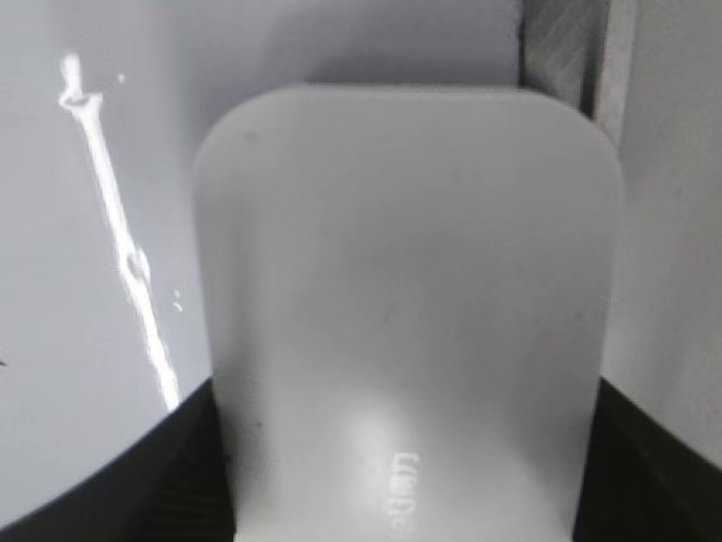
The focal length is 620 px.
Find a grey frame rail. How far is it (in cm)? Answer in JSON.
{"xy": [564, 38], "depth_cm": 10.6}
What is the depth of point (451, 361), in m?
0.098
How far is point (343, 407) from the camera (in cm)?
10.2
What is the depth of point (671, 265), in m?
0.129
